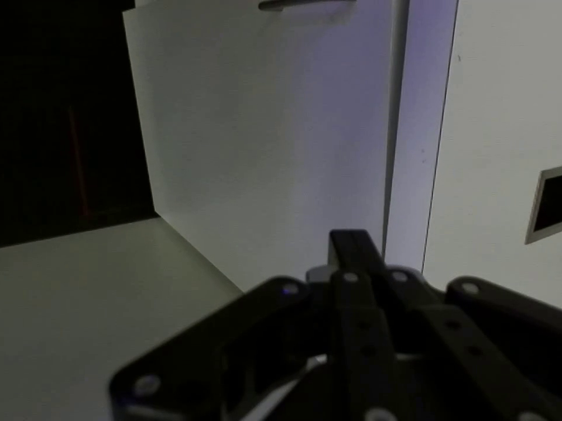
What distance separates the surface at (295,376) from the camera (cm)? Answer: 12.1 centimeters.
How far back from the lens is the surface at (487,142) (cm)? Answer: 34.4 centimeters.
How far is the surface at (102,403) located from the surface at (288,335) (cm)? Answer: 5.5 centimeters.
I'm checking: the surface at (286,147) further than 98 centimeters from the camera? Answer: Nope.
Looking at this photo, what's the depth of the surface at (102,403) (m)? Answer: 0.077 meters.
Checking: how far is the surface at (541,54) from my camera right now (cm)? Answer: 33.5 centimeters.
